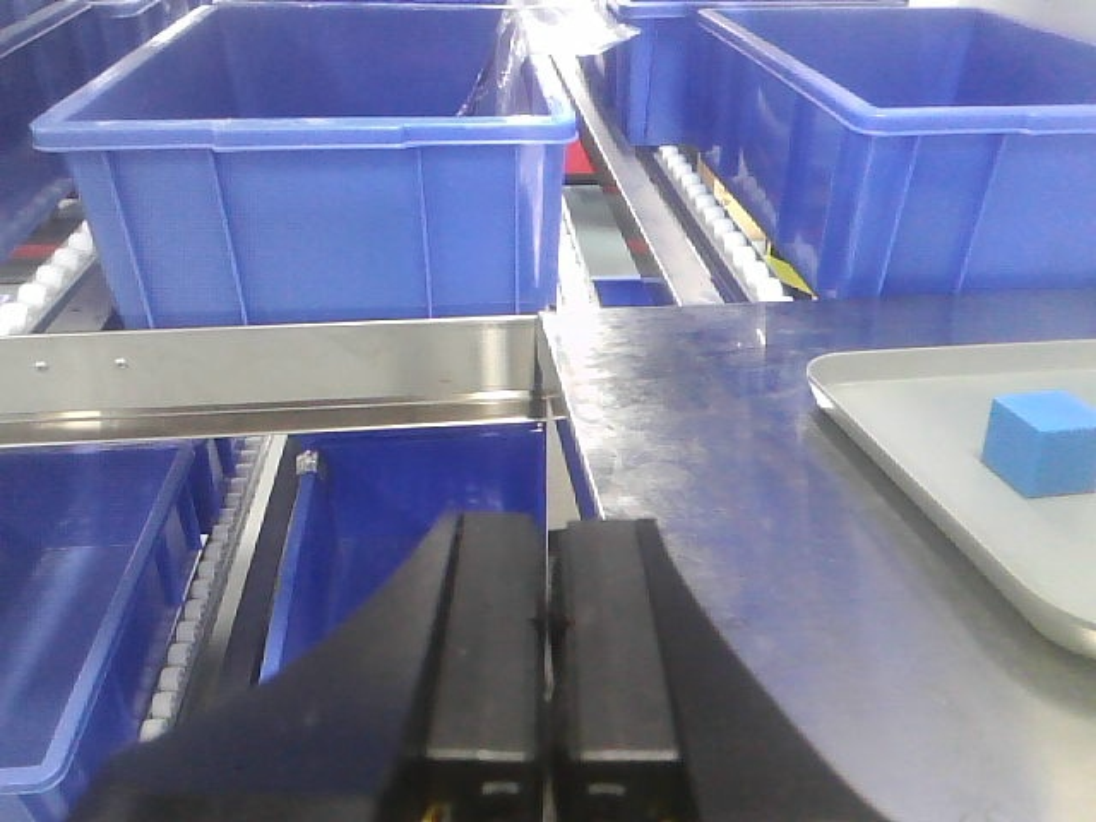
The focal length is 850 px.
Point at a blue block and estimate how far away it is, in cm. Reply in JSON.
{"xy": [1040, 442], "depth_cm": 36.6}
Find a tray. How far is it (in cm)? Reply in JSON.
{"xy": [908, 428], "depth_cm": 44.0}
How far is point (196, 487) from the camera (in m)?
1.101
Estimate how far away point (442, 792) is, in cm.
7.5
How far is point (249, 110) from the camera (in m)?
0.970
